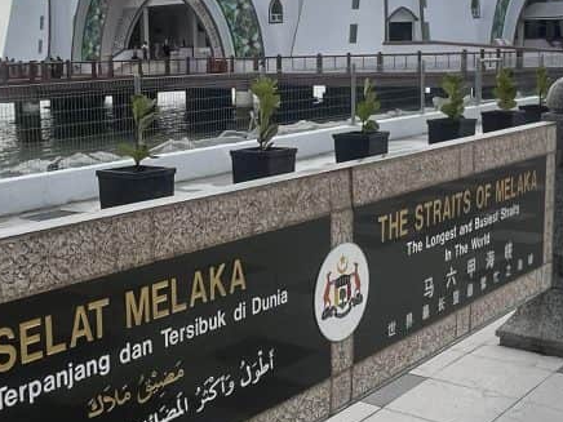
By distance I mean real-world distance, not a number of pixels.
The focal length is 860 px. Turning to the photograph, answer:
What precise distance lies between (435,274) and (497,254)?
0.74 meters

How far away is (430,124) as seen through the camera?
46.0ft

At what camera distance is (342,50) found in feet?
148

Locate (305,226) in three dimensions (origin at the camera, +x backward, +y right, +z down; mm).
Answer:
(-3016, 77, 52)

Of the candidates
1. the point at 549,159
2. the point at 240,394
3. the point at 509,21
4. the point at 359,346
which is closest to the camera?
the point at 240,394

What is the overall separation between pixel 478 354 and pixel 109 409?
3411 mm

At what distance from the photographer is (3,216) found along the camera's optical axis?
9.02 metres

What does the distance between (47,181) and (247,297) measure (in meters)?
7.18

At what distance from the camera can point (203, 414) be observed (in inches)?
105

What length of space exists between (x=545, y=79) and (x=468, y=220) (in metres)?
13.7

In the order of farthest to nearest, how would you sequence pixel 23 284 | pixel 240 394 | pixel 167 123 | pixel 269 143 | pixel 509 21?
pixel 509 21, pixel 167 123, pixel 269 143, pixel 240 394, pixel 23 284

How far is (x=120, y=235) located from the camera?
2282 millimetres

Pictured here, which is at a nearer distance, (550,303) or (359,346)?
(359,346)

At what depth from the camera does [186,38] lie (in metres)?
64.7

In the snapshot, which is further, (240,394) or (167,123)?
(167,123)

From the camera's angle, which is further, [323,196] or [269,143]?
[269,143]

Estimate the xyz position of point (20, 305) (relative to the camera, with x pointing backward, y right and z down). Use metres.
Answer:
(-2.02, -0.63, 0.23)

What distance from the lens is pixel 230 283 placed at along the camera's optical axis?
2.69 metres

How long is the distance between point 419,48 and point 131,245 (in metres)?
42.2

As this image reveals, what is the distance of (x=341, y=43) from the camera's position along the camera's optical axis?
149 feet

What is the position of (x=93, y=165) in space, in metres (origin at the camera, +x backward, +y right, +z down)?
(-10.22, -2.27, -0.54)

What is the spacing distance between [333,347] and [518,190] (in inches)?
76.5

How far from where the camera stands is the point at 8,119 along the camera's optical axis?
37153 millimetres
